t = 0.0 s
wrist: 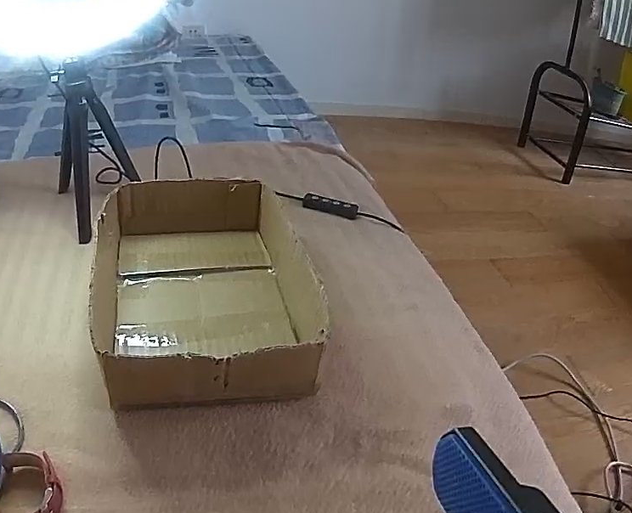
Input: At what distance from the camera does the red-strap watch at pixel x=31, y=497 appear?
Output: About 28.2cm
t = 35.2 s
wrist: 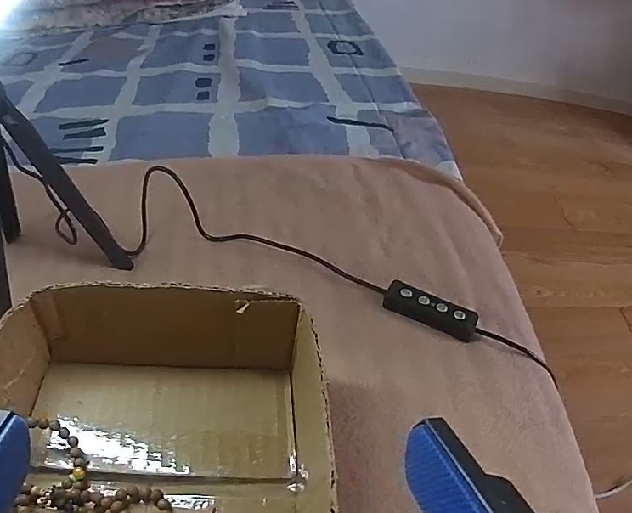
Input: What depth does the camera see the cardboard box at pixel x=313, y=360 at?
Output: About 25.5cm
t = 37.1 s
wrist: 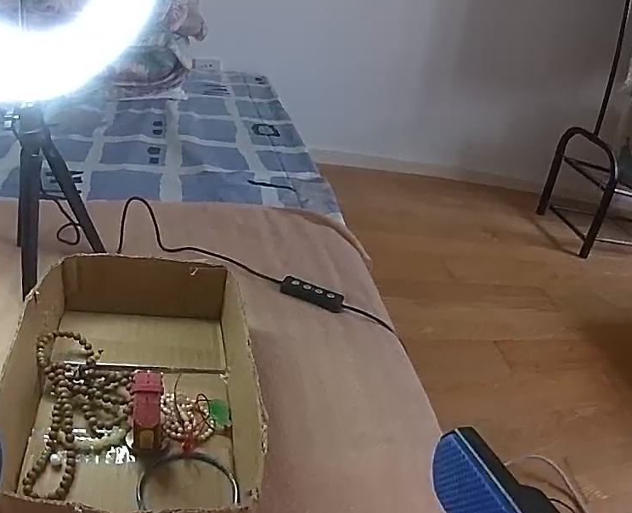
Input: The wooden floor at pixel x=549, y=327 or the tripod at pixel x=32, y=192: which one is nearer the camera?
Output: The tripod
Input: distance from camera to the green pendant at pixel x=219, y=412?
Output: About 39.3cm
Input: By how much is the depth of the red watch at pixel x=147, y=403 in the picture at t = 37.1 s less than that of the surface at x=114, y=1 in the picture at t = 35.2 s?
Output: 57.9cm
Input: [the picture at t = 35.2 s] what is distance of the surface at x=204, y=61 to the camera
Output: About 77.0cm
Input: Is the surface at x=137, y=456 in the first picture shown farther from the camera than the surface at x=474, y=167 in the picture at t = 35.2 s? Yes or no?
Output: No
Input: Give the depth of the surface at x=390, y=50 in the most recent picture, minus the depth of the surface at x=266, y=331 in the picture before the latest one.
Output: 143.7cm
